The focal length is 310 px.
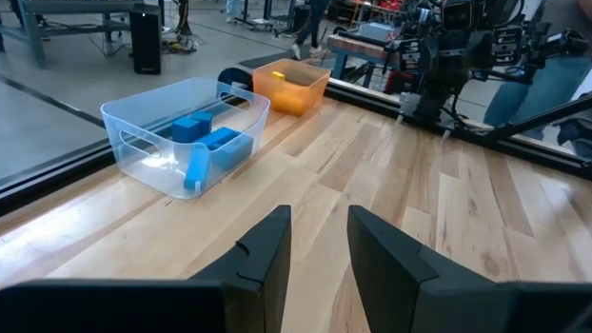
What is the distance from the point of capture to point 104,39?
3921 mm

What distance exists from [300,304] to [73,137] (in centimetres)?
240.3

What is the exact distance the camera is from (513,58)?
0.48m

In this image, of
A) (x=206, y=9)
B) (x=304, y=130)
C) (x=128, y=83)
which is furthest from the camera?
(x=206, y=9)

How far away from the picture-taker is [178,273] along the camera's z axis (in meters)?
0.28

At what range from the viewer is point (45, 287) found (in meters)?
0.04

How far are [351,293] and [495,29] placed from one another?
473mm

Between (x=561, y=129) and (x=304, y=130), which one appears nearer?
(x=304, y=130)

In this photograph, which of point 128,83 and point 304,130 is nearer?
point 304,130

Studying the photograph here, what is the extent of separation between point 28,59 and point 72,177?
3.76 metres

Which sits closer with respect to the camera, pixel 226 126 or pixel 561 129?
pixel 226 126

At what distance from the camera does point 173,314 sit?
35 millimetres

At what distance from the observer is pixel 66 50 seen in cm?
342.0

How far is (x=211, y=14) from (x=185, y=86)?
22.470ft

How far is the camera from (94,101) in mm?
2586

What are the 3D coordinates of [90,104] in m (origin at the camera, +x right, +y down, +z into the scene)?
(-1.690, -0.514, 2.520)

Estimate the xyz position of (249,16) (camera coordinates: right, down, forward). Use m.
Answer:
(-0.946, -3.075, 6.305)

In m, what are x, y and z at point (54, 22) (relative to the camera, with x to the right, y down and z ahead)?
(-2.533, -1.514, 3.208)

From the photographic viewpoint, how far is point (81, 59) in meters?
3.30

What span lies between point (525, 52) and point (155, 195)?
1.891 ft

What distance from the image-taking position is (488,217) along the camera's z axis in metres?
0.45

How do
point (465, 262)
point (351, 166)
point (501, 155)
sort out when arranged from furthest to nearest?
point (501, 155)
point (351, 166)
point (465, 262)

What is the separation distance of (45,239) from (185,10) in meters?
5.52
